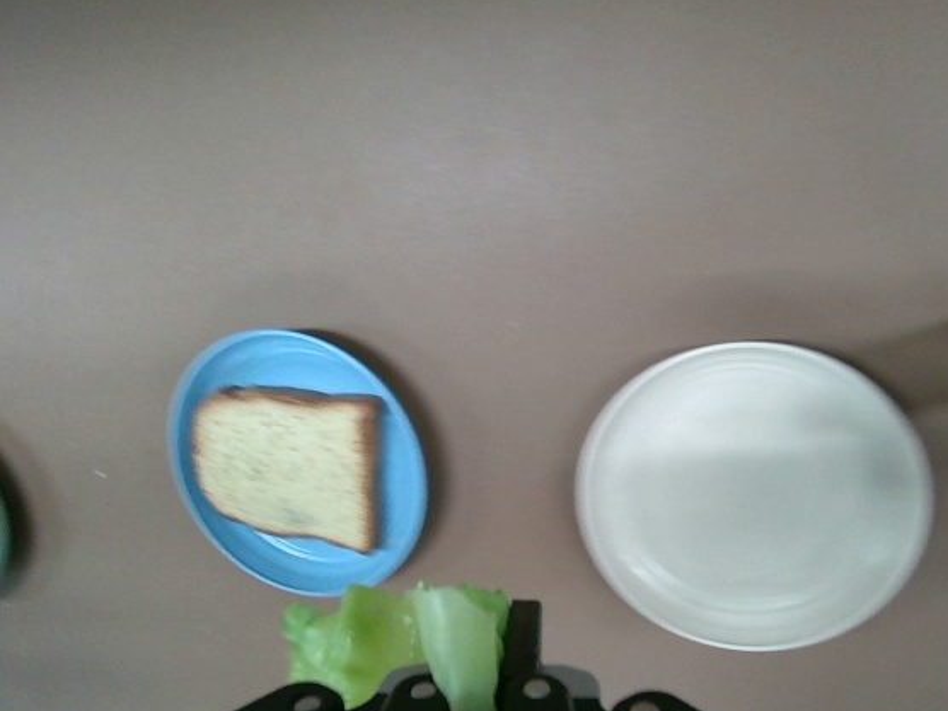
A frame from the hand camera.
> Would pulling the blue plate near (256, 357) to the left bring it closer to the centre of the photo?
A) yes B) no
B
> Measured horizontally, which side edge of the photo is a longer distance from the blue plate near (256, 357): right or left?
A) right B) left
A
